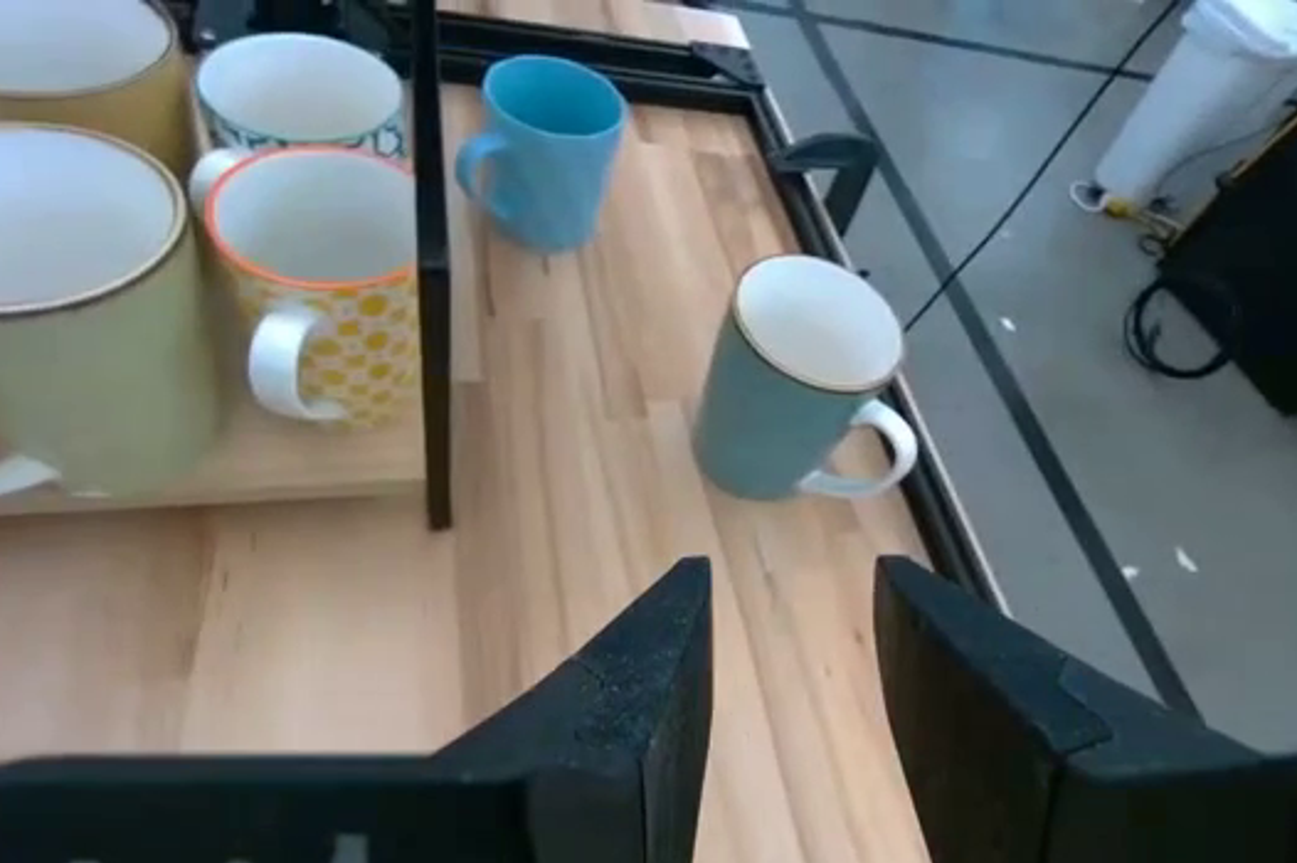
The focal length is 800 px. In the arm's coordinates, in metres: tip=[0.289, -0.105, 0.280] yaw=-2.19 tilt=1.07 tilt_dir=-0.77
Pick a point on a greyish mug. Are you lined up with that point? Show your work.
Greyish mug: at (792, 383)
Spot straight below the gripper: below the image
Gap right in the image: about 0.069 m
Gap up in the image: about 0.216 m
Image right, in the arm's axes = (cos(yaw), sin(yaw)) = (cos(-2.19), sin(-2.19)) = (-0.580, -0.814)
Image up, in the arm's axes = (-sin(yaw), cos(yaw)) = (0.814, -0.580)
Move = gap right * image right + gap up * image up = 0.069 * (-0.580, -0.814) + 0.216 * (0.814, -0.580) = (0.136, -0.181) m
New position = tip + move = (0.289, -0.105) + (0.136, -0.181) = (0.425, -0.286) m
Length of the move = sqrt(0.136^2 + (-0.181)^2) = 0.226 m
Lined up (within 0.02 m)? 0.226 >= 0.02, so no
